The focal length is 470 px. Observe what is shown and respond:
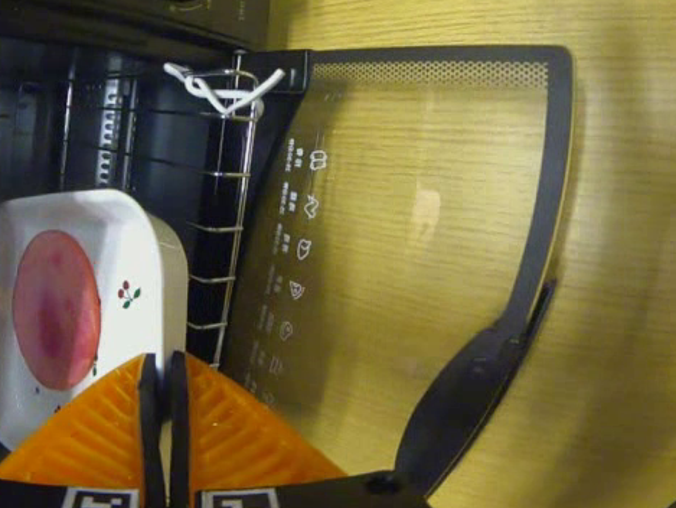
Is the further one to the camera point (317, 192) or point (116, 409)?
point (317, 192)

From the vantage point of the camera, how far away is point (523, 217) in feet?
0.570

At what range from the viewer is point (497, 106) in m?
0.171

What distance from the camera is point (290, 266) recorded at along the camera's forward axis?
23.2 cm

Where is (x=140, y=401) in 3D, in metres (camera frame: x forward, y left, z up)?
(0.112, 0.048, -0.047)

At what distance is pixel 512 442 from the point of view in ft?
0.601

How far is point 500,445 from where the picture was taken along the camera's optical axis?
186 mm

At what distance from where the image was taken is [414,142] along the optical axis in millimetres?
192

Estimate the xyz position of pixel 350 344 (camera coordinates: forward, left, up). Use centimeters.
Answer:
(22.2, -0.8, -4.8)

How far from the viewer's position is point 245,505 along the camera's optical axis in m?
0.072

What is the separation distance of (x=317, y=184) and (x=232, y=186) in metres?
0.043

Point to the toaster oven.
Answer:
(48,117)

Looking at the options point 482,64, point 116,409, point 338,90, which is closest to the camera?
point 116,409

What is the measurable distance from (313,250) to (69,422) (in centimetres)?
14.6

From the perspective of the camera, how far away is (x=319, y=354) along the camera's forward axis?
9.08 inches

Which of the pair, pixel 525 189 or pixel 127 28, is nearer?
pixel 127 28

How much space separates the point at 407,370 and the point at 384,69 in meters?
0.142

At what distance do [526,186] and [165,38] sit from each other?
0.155m
